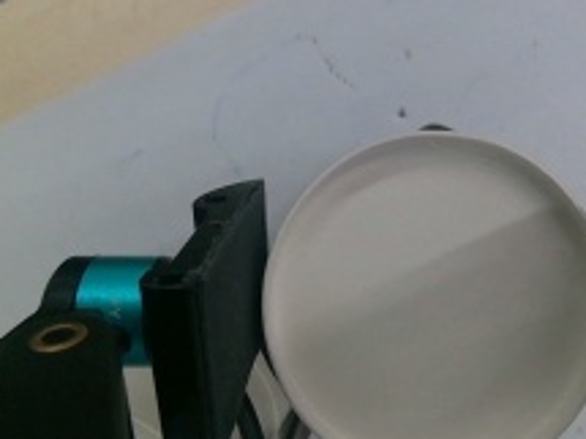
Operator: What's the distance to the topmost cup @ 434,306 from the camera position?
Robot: 3.7 inches.
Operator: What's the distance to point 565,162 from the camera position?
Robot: 11.8 inches.
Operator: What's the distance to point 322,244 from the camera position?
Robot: 3.8 inches.
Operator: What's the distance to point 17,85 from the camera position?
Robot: 13.8 inches.
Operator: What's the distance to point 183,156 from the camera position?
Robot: 12.6 inches.
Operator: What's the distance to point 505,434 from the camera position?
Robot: 3.5 inches.
